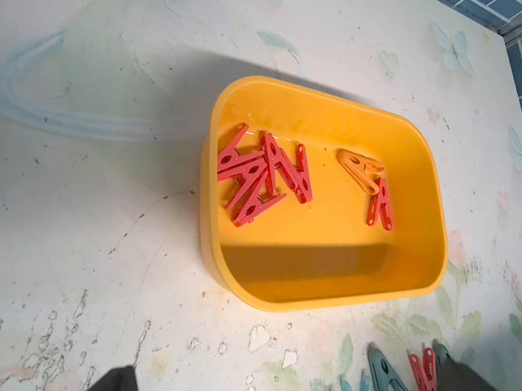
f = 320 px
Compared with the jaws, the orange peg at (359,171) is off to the right.
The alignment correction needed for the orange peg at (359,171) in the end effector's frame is 79 mm right and 62 mm down.
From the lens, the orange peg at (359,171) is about 359 mm away.
